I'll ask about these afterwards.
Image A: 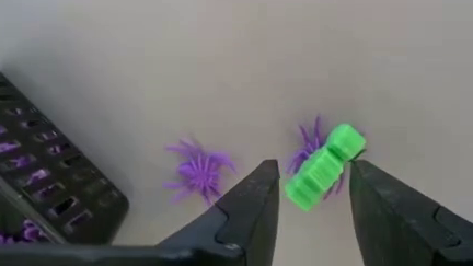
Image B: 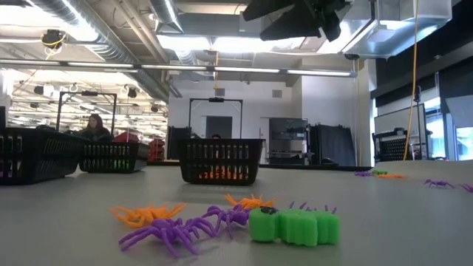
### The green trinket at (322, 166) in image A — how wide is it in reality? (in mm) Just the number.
14

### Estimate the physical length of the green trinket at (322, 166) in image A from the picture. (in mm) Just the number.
36

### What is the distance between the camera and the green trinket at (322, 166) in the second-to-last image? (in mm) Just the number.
129

